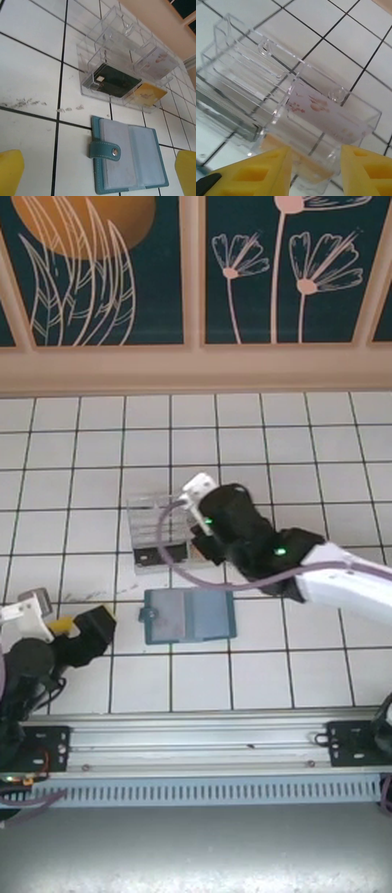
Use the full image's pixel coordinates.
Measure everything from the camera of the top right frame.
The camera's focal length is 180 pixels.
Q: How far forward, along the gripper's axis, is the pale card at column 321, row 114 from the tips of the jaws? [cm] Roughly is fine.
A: 9 cm
